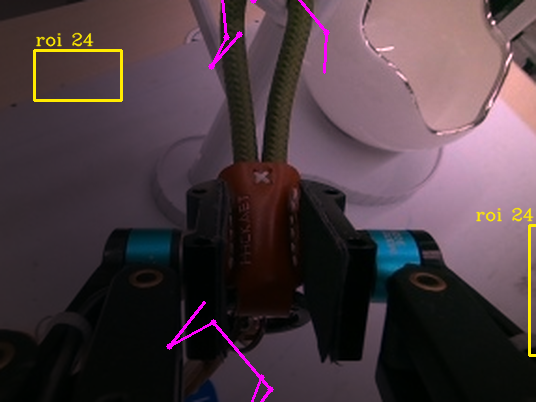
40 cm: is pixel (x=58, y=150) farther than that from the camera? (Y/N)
N
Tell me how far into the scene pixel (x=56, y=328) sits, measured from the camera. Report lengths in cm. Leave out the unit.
5.9
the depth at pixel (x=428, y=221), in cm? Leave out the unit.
31.3
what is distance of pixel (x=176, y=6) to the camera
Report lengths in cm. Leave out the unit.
33.0
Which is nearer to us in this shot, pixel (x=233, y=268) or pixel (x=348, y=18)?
pixel (x=233, y=268)
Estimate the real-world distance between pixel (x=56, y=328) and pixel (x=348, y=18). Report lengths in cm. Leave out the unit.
21.4
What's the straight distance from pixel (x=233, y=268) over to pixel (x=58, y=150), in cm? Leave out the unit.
17.3
